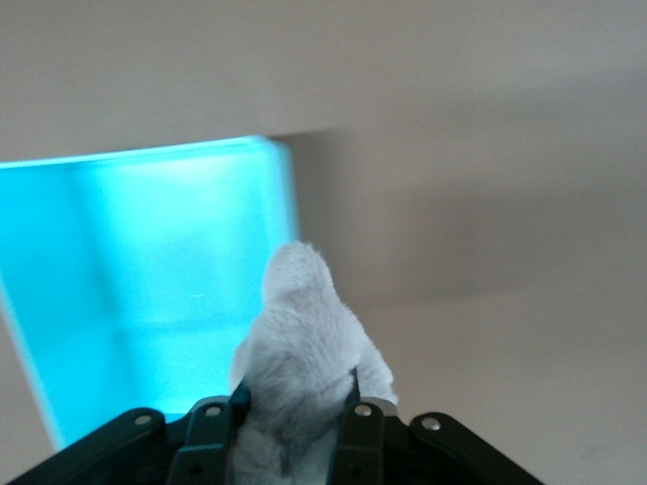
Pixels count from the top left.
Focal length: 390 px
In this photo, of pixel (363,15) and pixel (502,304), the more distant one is pixel (502,304).
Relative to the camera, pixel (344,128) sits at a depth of 0.35 meters.
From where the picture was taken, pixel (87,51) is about 0.35 meters away.
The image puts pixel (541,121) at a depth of 0.34 meters.
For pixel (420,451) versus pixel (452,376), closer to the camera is pixel (420,451).
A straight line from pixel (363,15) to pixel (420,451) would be 0.33 meters long.
